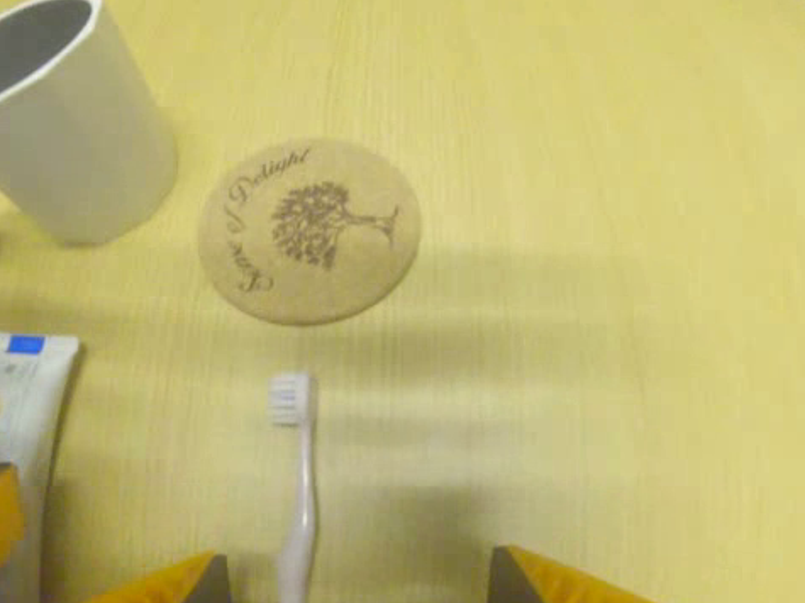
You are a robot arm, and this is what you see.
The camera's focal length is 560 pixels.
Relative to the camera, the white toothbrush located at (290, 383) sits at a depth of 22.3 cm.
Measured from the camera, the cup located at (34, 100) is 15.3 cm away.
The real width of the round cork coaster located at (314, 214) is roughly 10.1 cm.
